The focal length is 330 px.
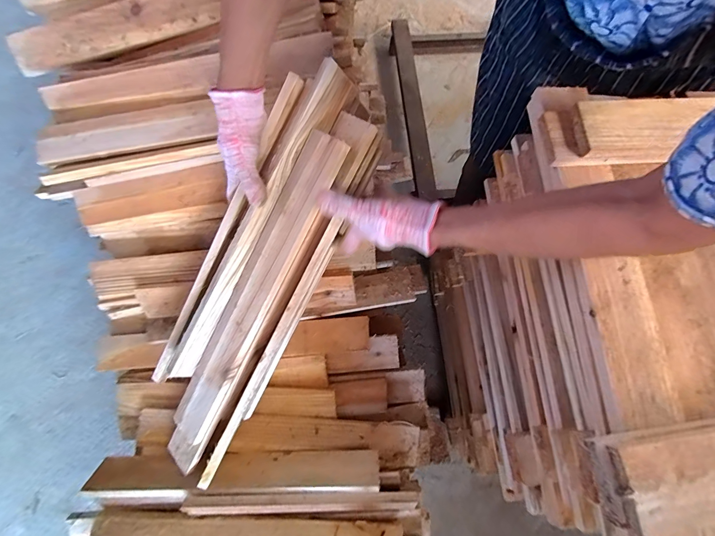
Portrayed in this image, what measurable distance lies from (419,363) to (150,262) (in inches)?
30.01

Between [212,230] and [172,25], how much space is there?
347mm

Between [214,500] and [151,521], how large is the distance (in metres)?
0.124

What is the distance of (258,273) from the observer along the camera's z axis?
1.563ft

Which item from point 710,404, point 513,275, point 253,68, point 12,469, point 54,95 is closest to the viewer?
point 710,404

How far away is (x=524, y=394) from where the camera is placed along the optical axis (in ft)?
1.620

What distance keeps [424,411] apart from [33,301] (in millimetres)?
1227

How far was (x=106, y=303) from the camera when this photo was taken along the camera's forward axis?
1.991 ft

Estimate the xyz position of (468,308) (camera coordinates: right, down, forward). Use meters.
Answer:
(0.233, 0.085, 0.698)

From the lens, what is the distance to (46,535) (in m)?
0.884

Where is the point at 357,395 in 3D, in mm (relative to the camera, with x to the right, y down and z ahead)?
(-1, 236, 616)

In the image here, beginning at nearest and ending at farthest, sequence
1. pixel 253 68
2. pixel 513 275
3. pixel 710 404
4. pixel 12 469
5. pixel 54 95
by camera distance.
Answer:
pixel 710 404 → pixel 253 68 → pixel 513 275 → pixel 54 95 → pixel 12 469

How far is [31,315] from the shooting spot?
3.378 feet

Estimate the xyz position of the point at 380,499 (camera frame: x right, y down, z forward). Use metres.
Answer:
(0.035, 0.353, 0.506)

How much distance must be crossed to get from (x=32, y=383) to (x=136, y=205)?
84.5cm

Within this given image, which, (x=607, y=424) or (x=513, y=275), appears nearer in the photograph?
(x=607, y=424)

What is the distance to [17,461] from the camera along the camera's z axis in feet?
3.020

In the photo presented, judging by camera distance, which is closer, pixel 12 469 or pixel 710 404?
pixel 710 404

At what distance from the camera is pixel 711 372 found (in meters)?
0.309

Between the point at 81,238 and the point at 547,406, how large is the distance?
1355 mm

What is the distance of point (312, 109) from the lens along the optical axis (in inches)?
17.41

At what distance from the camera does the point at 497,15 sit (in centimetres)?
49.3

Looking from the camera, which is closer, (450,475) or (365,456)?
(365,456)
